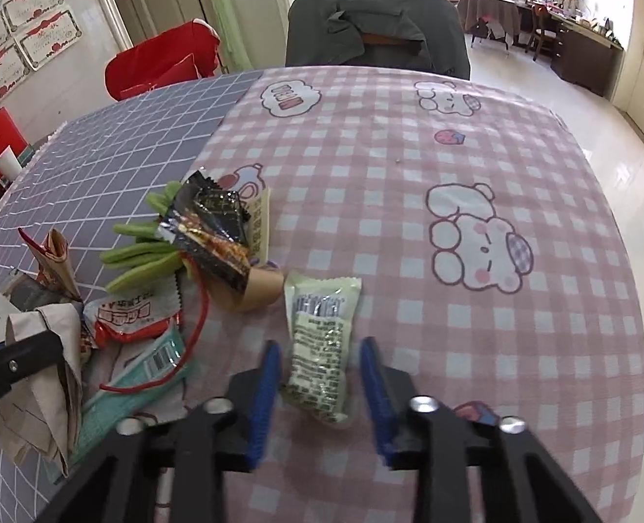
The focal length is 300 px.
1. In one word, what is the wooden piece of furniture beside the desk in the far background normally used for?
Sitting
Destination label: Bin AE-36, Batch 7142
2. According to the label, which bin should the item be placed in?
Bin AE-36
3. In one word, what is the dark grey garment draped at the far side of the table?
Jacket
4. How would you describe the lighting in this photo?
The scene is brightly and fairly evenly lit.
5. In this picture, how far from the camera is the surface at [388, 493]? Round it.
Roughly 9 centimeters
